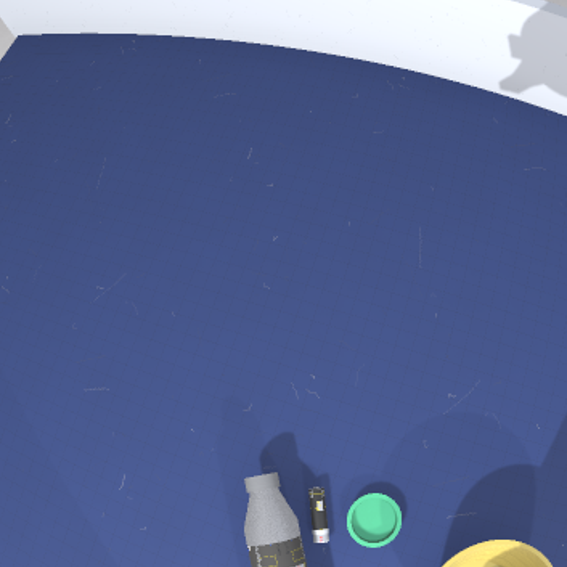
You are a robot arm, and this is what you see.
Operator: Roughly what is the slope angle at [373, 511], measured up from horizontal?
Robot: 0 degrees
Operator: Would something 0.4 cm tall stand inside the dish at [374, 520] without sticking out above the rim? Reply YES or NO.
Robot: YES
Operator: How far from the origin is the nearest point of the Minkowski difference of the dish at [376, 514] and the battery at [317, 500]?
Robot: 1.7 cm
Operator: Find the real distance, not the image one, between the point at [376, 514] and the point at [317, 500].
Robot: 5.8 cm
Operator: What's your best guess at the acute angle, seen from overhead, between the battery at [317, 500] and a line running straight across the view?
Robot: 84 degrees
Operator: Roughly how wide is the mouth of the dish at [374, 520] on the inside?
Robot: 4.2 cm
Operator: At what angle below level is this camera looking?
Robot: 69 degrees
